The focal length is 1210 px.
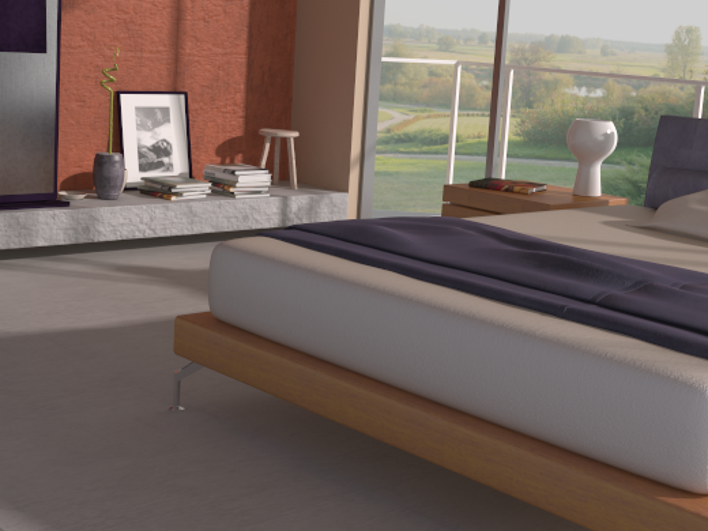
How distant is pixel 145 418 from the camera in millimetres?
3796

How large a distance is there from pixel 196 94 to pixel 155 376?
3.16 metres

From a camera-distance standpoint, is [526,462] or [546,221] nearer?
[526,462]

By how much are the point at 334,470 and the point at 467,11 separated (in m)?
21.1

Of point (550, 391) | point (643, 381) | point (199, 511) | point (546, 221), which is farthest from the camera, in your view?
point (546, 221)

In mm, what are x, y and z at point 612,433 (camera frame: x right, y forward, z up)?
(569, 2667, -370)

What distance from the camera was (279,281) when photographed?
11.5 feet

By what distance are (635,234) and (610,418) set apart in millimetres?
1817

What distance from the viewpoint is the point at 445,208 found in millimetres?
5521

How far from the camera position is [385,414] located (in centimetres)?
315

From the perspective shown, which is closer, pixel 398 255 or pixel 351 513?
pixel 351 513

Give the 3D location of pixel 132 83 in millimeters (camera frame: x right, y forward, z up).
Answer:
(-1243, 6768, 1022)

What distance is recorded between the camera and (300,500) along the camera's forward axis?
322cm

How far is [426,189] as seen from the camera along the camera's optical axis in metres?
24.4

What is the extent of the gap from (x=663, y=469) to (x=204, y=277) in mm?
3632

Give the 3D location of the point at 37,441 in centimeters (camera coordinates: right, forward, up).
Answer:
(-92, 354, -51)

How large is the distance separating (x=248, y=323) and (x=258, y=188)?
3236 mm

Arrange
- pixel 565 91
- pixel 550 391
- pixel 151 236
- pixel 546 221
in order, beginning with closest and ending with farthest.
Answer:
pixel 550 391 < pixel 546 221 < pixel 151 236 < pixel 565 91

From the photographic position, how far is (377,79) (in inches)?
283

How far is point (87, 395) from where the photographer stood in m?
3.99

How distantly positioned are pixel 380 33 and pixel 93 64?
1699 mm

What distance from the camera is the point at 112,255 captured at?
6.31 m
